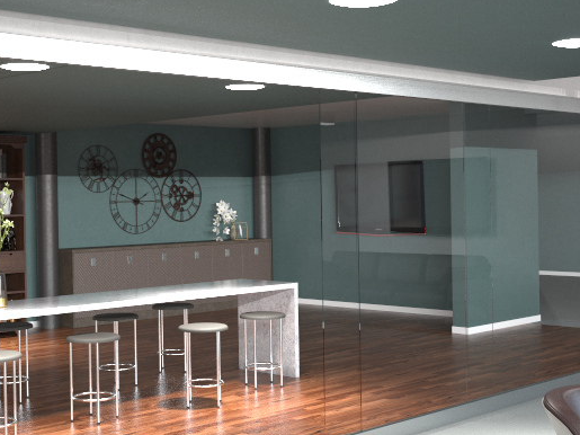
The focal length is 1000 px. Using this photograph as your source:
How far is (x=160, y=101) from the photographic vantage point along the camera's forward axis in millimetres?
7158

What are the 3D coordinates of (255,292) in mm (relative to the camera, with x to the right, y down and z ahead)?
(-269, 574, 7662)

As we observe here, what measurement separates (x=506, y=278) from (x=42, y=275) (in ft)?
18.6

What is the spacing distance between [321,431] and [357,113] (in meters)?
1.82

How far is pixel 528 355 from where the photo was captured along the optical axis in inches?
256

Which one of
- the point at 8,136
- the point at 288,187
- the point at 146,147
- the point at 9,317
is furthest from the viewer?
the point at 288,187

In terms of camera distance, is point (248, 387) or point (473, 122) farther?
point (248, 387)

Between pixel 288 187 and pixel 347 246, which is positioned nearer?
pixel 347 246

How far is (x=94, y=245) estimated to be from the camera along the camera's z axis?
11.1m

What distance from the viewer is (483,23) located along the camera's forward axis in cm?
413

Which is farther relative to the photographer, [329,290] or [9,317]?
[9,317]

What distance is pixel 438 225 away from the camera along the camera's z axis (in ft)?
19.0

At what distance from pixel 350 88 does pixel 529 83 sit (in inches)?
65.6

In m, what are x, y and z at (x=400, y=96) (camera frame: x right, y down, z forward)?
(0.61, -0.67, 5.53)

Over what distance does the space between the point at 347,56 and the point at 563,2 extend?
152cm

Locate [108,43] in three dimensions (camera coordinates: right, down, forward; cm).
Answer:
(-74, -71, 404)

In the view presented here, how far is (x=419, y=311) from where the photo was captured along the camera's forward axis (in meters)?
5.66

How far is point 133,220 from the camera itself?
37.6 ft

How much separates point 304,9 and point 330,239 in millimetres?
1652

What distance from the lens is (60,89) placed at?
6.23 m

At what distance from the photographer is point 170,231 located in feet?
38.9

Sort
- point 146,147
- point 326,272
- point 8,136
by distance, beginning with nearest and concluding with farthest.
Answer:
point 326,272
point 8,136
point 146,147

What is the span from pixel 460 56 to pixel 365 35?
0.93 meters
